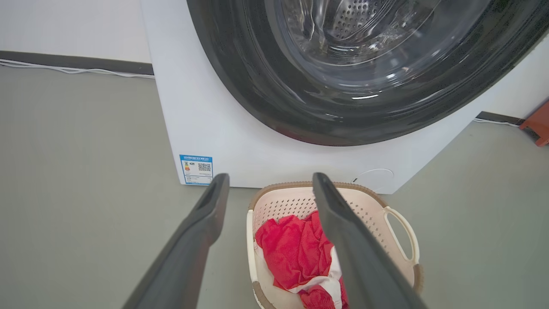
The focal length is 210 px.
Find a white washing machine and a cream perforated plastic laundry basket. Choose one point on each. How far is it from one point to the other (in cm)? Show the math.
White washing machine: pixel (330, 87), depth ≈ 35.3 cm
Cream perforated plastic laundry basket: pixel (283, 200), depth ≈ 45.3 cm
Offset in the image plane ≈ 22.9 cm
Depth offset = 45.3 - 35.3 = 10.0 cm
Distance = √(offset in the image plane² + depth offset²) = √(22.9² + 10.0²) = 25.0 cm
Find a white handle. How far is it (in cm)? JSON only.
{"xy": [387, 209], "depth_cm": 42.9}
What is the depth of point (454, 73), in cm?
31.4
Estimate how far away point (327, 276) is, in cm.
37.2
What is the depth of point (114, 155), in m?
0.568
